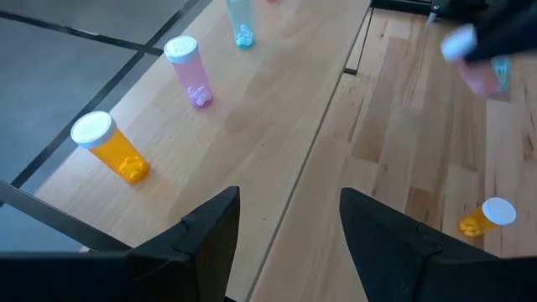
> If the robot collected items in top-down order as shown in the photo, which of the orange bottle at x=97, y=135 or the pink bottle at x=181, y=51 would be collected later?
the orange bottle
> Does a tool sliding straight from the pink bottle at x=181, y=51 to the orange bottle at x=97, y=135 move toward the image's right edge?
no
> Viewing this photo on a small screen that starts at the top and scrolls down, which of the pink bottle at x=181, y=51 or the orange bottle at x=97, y=135 comes into view last?
the orange bottle
> Would the pink bottle at x=181, y=51 have to move leftward in the image to sit directly above or below the orange bottle at x=97, y=135?
yes
